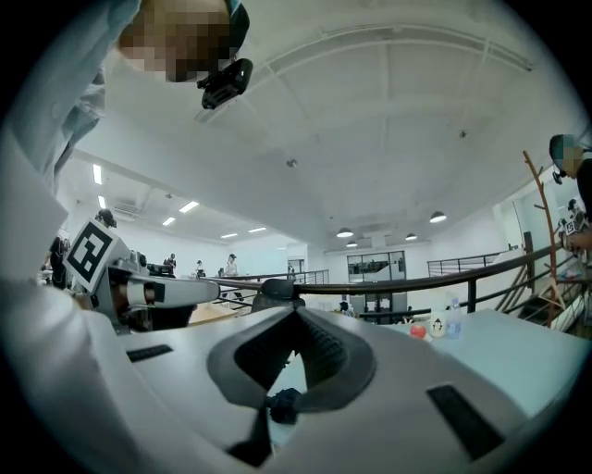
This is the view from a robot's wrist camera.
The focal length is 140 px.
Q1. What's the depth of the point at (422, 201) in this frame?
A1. 13.3 ft, roughly.

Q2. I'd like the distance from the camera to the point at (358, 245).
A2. Somewhere near 21.1 ft.

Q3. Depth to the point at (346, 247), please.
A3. Somewhere near 21.5 ft.

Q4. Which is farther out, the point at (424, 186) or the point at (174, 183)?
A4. The point at (424, 186) lies farther out.

